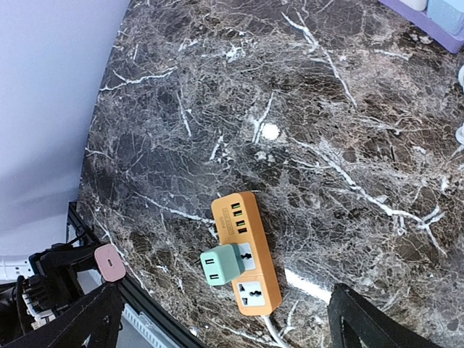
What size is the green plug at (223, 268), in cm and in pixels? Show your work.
Real size ≈ 4.1 cm
Edges: (216, 246), (228, 282)
Apparent size = sqrt((228 - 216)^2 + (282 - 246)^2) = 38 px
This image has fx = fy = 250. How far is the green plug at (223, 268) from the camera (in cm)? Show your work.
Distance = focal length * real size / apparent size = 250 * 4.1 / 38 = 27.0 cm
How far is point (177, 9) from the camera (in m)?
0.409
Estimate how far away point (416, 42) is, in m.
0.198
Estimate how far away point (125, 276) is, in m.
0.484
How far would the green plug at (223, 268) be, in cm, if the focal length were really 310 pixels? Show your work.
Distance = focal length * real size / apparent size = 310 * 4.1 / 38 = 33.4 cm
